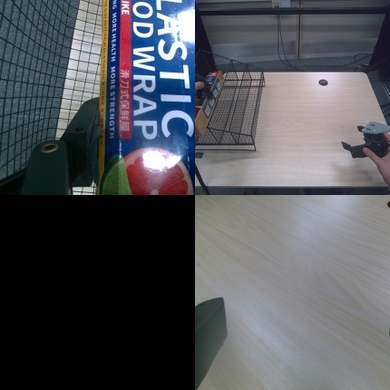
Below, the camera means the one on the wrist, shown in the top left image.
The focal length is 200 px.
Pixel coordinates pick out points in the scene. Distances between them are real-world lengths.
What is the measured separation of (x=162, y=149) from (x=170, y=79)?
31 mm

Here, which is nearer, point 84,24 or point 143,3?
point 143,3

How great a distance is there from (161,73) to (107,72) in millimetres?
24

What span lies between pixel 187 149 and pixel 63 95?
24.3 centimetres

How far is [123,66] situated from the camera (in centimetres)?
8.5

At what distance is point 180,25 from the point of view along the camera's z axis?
9.0cm

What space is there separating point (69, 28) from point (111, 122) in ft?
0.754

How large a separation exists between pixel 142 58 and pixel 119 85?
0.055ft

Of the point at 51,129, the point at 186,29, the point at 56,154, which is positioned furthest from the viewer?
the point at 51,129

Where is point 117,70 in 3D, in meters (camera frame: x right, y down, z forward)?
(0.009, -0.012, 0.085)

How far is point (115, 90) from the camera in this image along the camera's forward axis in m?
0.083

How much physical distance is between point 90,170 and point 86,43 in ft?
0.822

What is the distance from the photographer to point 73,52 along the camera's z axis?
302 millimetres

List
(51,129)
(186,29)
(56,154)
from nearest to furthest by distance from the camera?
(56,154) < (186,29) < (51,129)

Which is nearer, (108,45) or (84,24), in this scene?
(108,45)

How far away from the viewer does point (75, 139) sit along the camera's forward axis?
0.074m

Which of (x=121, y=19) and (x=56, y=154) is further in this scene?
(x=121, y=19)

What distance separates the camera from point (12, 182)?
6.8 centimetres

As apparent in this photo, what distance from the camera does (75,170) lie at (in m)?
0.076

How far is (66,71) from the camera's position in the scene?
30.2 cm

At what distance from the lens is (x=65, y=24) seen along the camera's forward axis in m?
0.268

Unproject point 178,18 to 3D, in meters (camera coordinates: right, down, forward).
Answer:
(0.039, -0.039, 0.091)

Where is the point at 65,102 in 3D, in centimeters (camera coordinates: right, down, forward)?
(-4.5, 0.8, 30.2)
